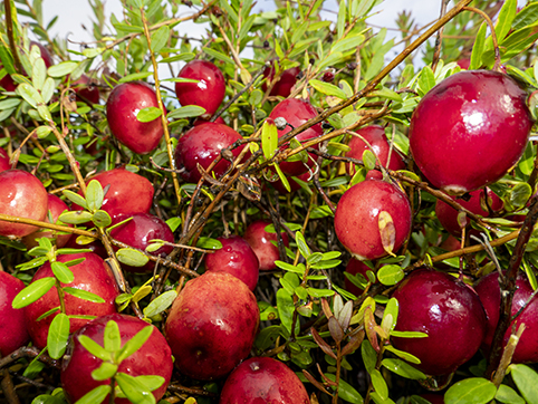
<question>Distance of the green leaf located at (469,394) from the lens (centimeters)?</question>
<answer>around 6.4 centimeters</answer>
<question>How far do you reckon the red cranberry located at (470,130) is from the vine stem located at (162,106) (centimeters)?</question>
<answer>around 6.6 centimeters</answer>
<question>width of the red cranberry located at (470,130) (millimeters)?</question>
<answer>around 16 millimeters</answer>
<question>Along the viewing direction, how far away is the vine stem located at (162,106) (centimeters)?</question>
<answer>around 10.9 centimeters</answer>
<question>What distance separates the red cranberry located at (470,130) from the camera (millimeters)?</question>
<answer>around 67 millimeters</answer>
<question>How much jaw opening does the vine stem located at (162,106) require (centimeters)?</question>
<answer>around 0.1 centimeters</answer>
